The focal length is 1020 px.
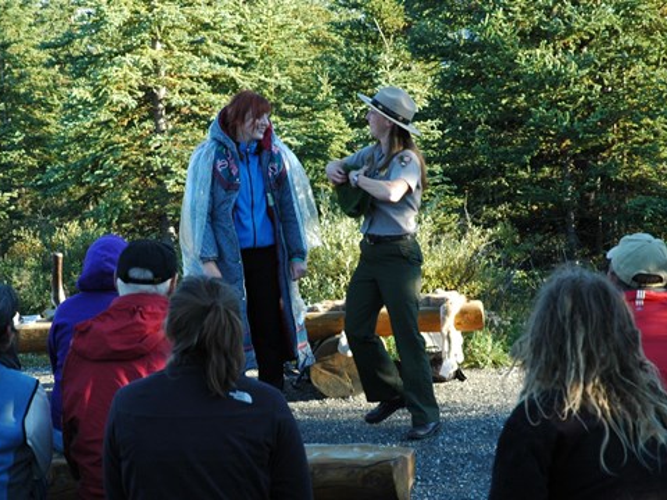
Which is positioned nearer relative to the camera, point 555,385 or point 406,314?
point 555,385

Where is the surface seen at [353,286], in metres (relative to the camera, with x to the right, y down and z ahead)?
(0.12, 0.21, 5.98)

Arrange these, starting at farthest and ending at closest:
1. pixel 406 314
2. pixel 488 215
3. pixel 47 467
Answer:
pixel 488 215 → pixel 406 314 → pixel 47 467

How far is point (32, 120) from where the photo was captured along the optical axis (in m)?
23.6

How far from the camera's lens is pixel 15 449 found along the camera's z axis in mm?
3351

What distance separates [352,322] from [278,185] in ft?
2.99

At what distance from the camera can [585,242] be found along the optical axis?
1784cm

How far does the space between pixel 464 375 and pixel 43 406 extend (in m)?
4.91

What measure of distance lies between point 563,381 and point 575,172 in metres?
15.0

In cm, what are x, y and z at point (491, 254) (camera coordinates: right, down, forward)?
(205, 6, 1334)

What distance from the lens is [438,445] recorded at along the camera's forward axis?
6.03 meters

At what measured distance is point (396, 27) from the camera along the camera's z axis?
1958 cm

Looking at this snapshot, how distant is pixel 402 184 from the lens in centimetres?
557

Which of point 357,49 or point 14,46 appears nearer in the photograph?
point 357,49

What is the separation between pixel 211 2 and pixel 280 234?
45.1 ft

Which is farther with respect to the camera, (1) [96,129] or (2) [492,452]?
(1) [96,129]

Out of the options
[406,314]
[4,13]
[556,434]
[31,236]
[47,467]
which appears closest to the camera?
[556,434]

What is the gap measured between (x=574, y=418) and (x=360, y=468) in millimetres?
1579

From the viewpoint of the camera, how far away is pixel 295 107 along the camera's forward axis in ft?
62.0

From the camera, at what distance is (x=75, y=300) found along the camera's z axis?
4388 mm

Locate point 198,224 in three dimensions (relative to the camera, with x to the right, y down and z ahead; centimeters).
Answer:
(-75, -14, 567)

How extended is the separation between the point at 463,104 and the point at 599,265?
3500 millimetres

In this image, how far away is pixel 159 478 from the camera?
264 centimetres
